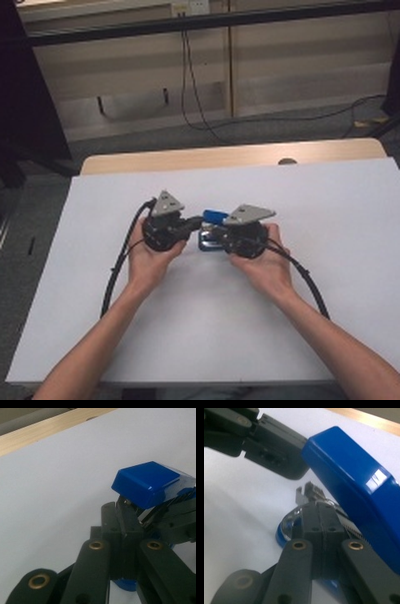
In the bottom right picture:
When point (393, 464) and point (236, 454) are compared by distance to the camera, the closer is point (236, 454).
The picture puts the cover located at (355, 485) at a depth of 8.0 centimetres.
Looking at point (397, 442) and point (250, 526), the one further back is point (397, 442).
